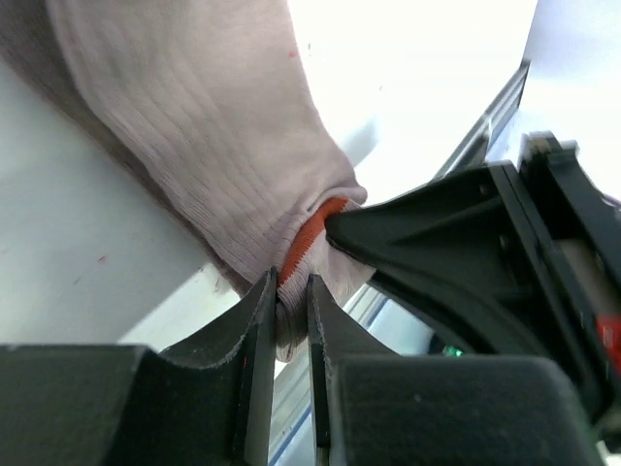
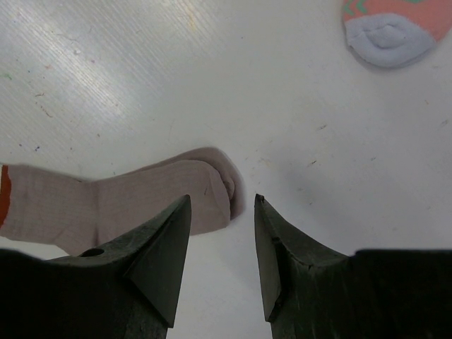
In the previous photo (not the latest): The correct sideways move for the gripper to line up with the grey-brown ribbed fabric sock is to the left.
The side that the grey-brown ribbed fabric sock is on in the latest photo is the left.
